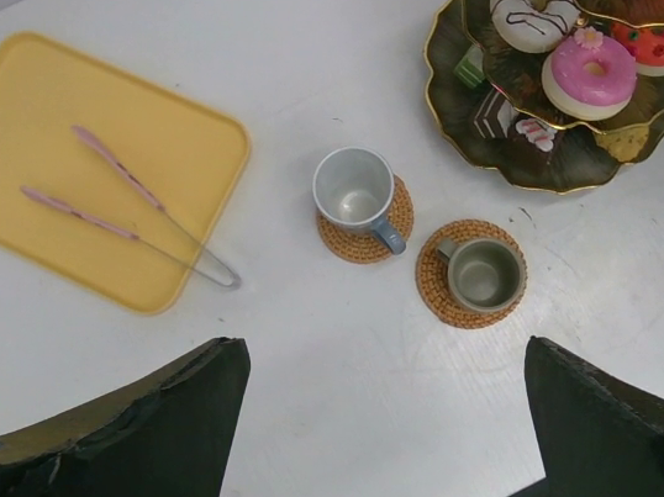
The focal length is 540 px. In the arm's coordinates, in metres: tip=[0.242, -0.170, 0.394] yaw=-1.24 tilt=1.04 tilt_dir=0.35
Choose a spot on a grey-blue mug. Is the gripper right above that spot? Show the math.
Grey-blue mug: pixel (354, 194)
Going straight down, the gripper lands at: (400, 366)
Offset right in the picture ≈ -0.043 m
Offset up in the picture ≈ 0.163 m
Picture right, in the arm's axes = (cos(yaw), sin(yaw)) = (cos(-1.24), sin(-1.24)) = (0.325, -0.946)
Picture up, in the arm's axes = (-sin(yaw), cos(yaw)) = (0.946, 0.325)
Move = offset right × picture right + offset up × picture up = -0.043 × (0.325, -0.946) + 0.163 × (0.946, 0.325) = (0.140, 0.094) m
Goal = tip + move = (0.242, -0.170) + (0.140, 0.094) = (0.382, -0.076) m
Distance to move = √(0.140² + 0.094²) = 0.169 m
Lined up (within 0.02 m)? 0.169 ≥ 0.02, so no
